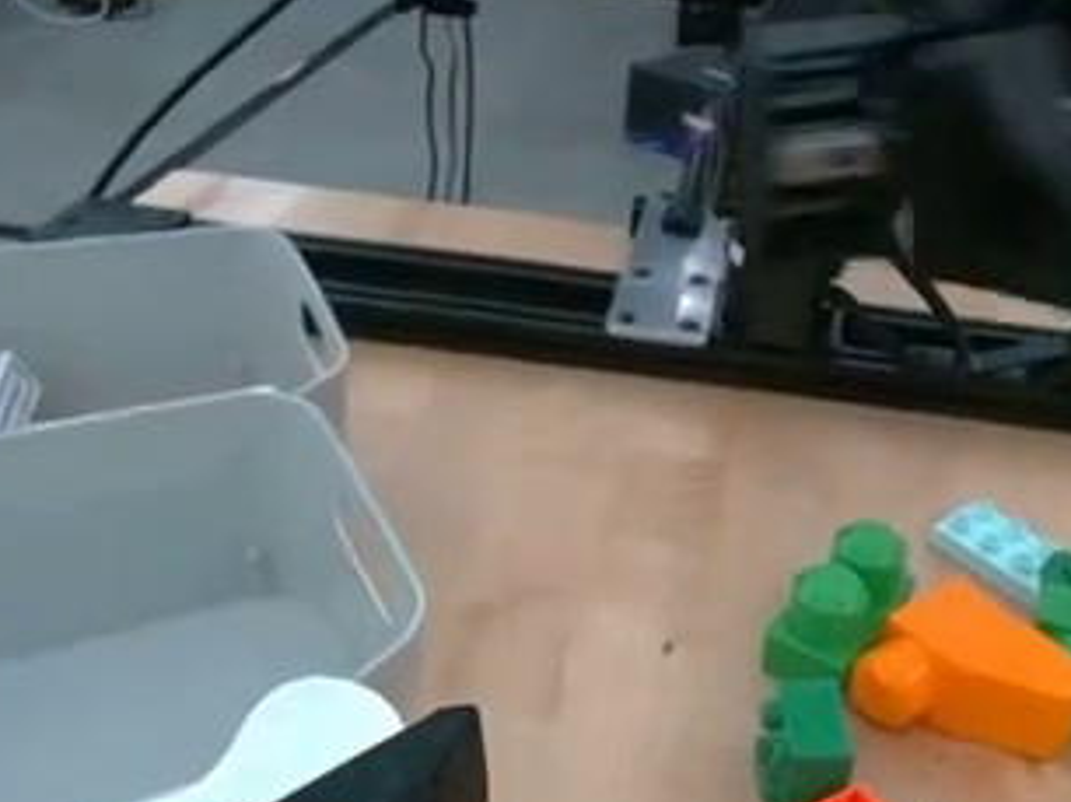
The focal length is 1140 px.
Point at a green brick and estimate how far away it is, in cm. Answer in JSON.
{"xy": [803, 754], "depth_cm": 33.2}
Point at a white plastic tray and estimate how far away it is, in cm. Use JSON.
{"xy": [148, 320], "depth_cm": 45.5}
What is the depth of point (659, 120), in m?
3.023
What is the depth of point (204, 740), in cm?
35.0
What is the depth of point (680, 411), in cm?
53.5
